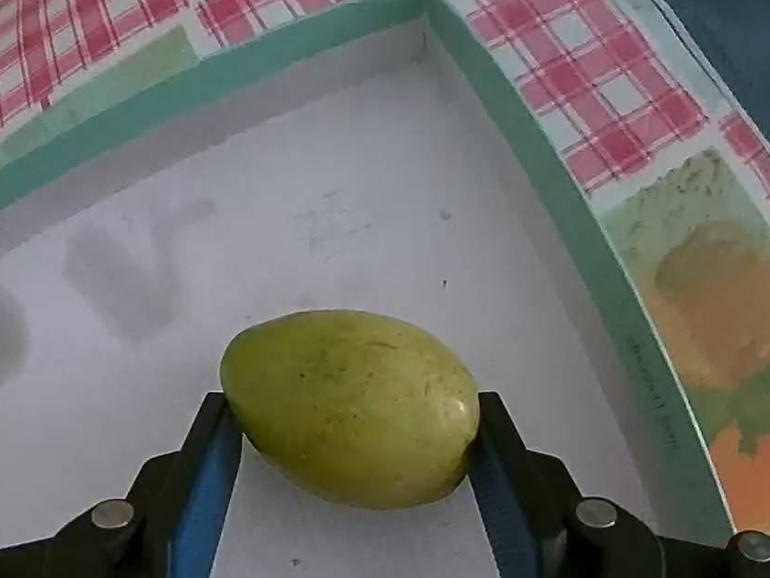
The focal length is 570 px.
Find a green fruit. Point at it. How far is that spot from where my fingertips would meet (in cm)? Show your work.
Where the fingertips would meet: pixel (350, 418), depth ~ 12.9 cm
Green fruit: pixel (356, 404), depth ~ 9.3 cm
Forward = object depth - fingertip depth = 9.3 - 12.9 = -3.6 cm
Right of the fingertips ~ 0.1 cm
Down from the fingertips ~ -1.3 cm
Straight-line distance = sqrt(forward**2 + right**2 + down**2) = sqrt((-3.6)**2 + 0.1**2 + (-1.3)**2) = 3.8 cm
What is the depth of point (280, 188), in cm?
15.0
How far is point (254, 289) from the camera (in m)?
0.142
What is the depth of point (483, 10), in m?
0.160
